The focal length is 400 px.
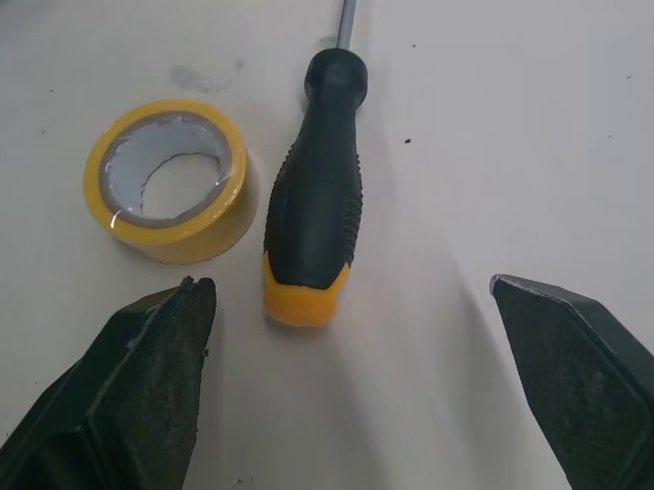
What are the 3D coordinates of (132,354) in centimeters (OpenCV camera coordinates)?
(-3.0, 1.7, 6.1)

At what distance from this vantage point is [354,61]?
117 mm

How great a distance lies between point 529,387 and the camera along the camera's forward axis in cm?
8.3

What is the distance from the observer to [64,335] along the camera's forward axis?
10.8 centimetres

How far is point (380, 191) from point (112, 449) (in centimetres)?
9.3

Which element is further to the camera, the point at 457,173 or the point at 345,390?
the point at 457,173

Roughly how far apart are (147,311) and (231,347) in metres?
0.04

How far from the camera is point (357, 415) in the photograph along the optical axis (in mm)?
101

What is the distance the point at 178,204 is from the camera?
0.390 feet

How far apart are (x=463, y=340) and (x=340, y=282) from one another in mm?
39

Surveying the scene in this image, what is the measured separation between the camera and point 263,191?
4.83 inches

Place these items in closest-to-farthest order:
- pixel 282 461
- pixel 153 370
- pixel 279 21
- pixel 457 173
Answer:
pixel 153 370 → pixel 282 461 → pixel 457 173 → pixel 279 21

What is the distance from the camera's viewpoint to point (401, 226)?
0.389 feet

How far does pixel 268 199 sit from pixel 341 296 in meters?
0.04

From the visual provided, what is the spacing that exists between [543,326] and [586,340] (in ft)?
0.04

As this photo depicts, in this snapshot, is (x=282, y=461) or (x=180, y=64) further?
(x=180, y=64)

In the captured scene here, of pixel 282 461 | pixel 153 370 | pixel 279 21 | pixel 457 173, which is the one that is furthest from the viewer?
pixel 279 21

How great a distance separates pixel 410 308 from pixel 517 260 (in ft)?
0.11

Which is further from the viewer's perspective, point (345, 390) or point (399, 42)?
point (399, 42)

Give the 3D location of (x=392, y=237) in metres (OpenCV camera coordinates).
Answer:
(0.019, -0.002, 0.118)

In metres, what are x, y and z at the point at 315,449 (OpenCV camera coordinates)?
(-0.004, 0.051, 0.098)

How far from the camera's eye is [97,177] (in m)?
0.11

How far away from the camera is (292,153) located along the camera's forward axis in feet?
0.35
